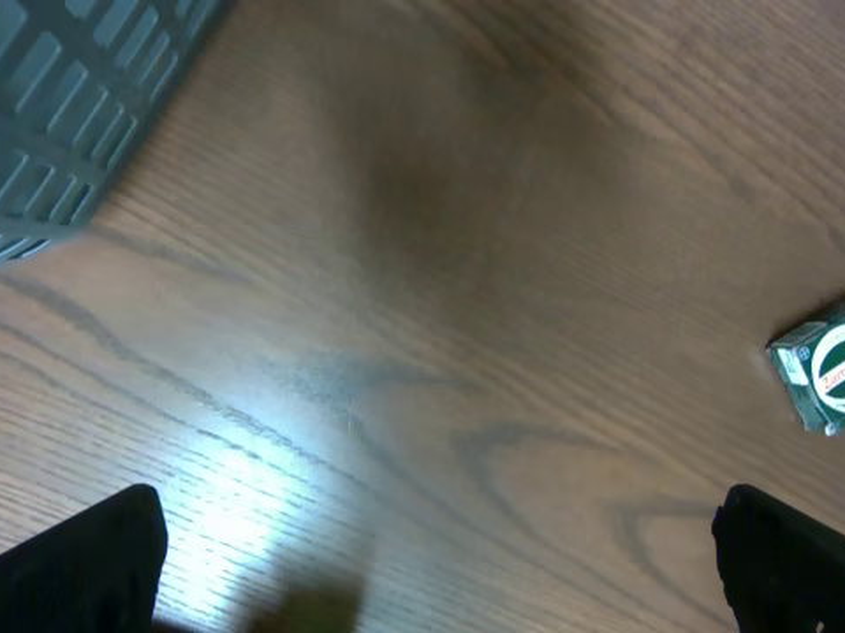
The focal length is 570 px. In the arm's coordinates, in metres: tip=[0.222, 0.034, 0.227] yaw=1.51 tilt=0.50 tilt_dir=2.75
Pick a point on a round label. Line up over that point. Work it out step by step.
Round label: pixel (835, 366)
Spot straight below the gripper: (361, 379)
Error right in the image ~ 0.290 m
Error up in the image ~ 0.010 m
Image right, in the arm's axes = (cos(yaw), sin(yaw)) = (cos(1.51), sin(1.51)) = (0.061, 0.998)
Image up, in the arm's axes = (-sin(yaw), cos(yaw)) = (-0.998, 0.061)
Move = error right * image right + error up * image up = 0.290 * (0.061, 0.998) + 0.010 * (-0.998, 0.061) = (0.008, 0.290) m
Goal = tip + move = (0.222, 0.034) + (0.008, 0.290) = (0.230, 0.324) m
Distance to move = sqrt(0.008**2 + 0.290**2) = 0.290 m
Lined up before the move (within 0.02 m)? 0.290 >= 0.02, so no
